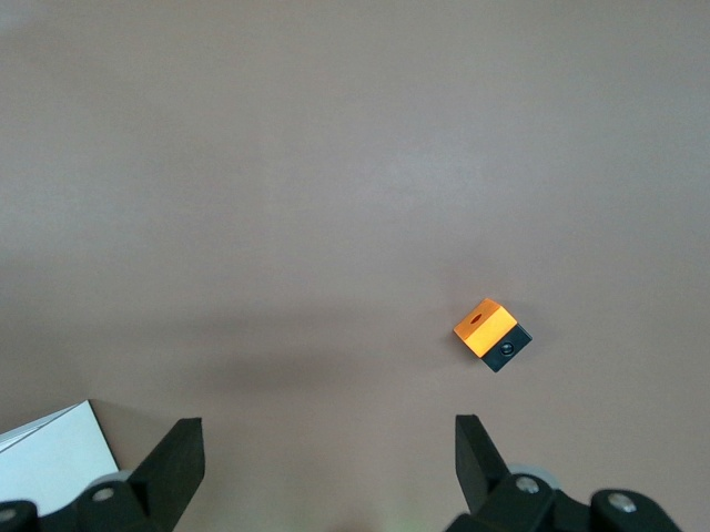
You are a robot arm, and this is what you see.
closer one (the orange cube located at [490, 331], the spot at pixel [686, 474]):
orange cube located at [490, 331]
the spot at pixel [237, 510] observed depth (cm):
70.1
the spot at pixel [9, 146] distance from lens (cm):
65.0
